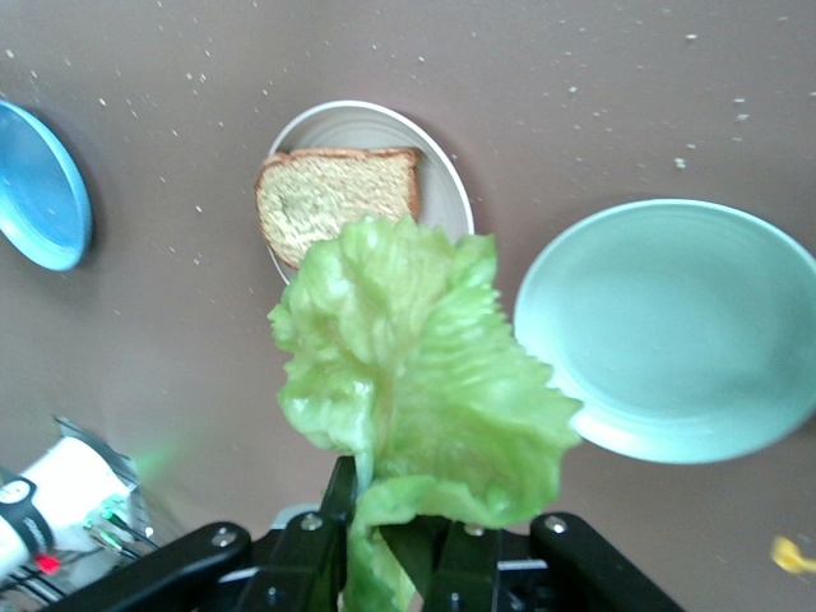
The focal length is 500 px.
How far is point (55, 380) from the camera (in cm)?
80.0
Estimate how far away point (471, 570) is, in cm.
9.8
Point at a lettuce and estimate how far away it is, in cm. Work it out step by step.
Pixel: (412, 379)
Endpoints: (308, 438), (542, 363)
Size in the image = sqrt((542 - 308)^2 + (438 - 363)^2) = 246 px
Actual size ≈ 7.1 cm
Distance = focal length * actual size / size in the image = 500 * 7.1 / 246 = 14.4 cm
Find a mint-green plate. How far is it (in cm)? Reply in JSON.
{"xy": [667, 309], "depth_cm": 34.5}
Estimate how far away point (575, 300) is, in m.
0.368
